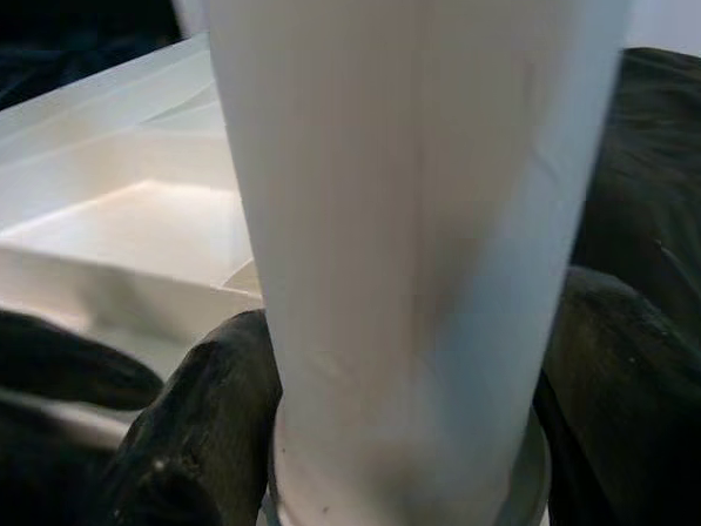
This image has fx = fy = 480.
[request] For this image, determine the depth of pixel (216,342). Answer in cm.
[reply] 7.1cm
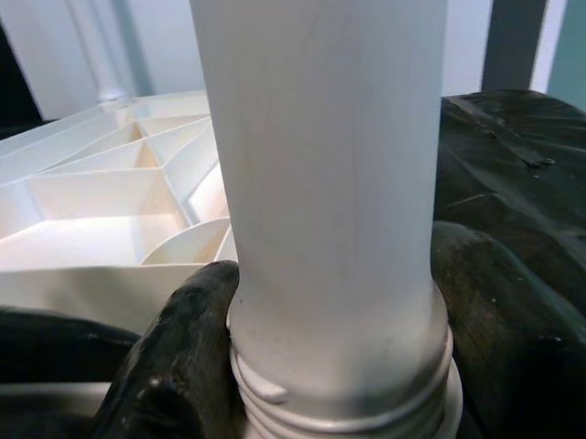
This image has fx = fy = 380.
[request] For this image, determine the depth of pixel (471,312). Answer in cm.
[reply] 6.3cm
